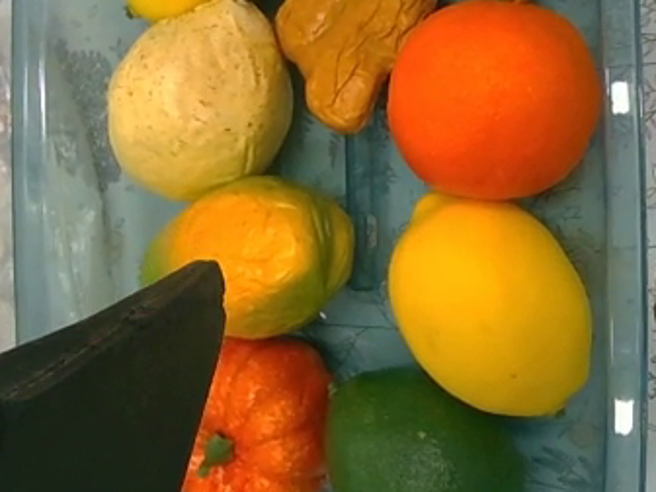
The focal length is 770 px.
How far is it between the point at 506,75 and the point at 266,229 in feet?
0.345

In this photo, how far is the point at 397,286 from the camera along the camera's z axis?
280 millimetres

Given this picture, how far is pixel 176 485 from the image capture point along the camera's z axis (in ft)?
0.436

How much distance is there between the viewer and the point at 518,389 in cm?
26.0

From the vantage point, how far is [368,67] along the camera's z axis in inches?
11.69

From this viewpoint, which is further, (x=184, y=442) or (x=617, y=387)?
(x=617, y=387)

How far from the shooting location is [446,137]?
9.67 inches

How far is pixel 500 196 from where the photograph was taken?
257 mm

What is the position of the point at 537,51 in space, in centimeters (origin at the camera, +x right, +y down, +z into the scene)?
(6.7, -6.2, 23.5)

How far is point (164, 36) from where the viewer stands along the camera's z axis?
30.8 centimetres

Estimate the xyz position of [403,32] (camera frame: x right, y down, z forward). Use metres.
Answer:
(0.029, -0.082, 0.289)

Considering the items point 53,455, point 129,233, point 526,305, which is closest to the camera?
point 53,455

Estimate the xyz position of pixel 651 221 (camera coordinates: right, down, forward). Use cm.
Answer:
(12.6, -0.9, 28.5)

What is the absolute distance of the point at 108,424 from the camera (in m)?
0.106

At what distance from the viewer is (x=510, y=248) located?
0.258 metres

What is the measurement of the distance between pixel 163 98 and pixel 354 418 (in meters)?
0.142

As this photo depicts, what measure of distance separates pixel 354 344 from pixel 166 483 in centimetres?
22.9

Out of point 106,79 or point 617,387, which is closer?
point 617,387

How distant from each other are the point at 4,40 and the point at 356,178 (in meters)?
0.233

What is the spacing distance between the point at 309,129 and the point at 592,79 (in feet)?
0.476

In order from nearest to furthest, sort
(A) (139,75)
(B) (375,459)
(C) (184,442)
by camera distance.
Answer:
(C) (184,442) → (B) (375,459) → (A) (139,75)

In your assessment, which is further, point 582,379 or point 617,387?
point 582,379

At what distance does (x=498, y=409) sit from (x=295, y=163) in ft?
0.498
